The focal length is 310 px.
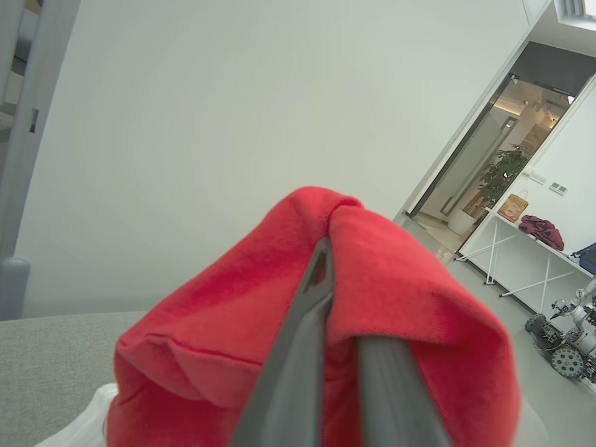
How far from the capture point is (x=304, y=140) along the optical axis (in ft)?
2.272

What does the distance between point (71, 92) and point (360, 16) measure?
0.507 meters

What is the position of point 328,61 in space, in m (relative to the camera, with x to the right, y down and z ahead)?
(0.062, -0.324, 0.603)

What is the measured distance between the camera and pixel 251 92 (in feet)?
1.876

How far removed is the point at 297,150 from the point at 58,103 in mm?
418

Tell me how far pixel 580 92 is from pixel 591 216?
1394 mm

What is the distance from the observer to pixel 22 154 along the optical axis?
47.3cm

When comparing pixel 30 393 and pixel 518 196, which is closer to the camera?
pixel 30 393

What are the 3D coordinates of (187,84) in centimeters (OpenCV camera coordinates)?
(-18.0, -22.8, 51.8)

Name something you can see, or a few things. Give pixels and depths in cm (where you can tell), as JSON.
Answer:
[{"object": "red garment", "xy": [418, 322]}, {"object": "open doorway", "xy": [528, 124], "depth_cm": 355.2}]

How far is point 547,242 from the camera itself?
110.21 inches

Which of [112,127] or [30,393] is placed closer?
[30,393]

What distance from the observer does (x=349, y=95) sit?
676 millimetres

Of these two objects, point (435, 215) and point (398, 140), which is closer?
point (398, 140)

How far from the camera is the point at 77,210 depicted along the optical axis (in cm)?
55.6

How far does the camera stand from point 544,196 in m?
2.992

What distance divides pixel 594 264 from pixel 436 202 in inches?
84.93

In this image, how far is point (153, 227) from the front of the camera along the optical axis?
0.648m
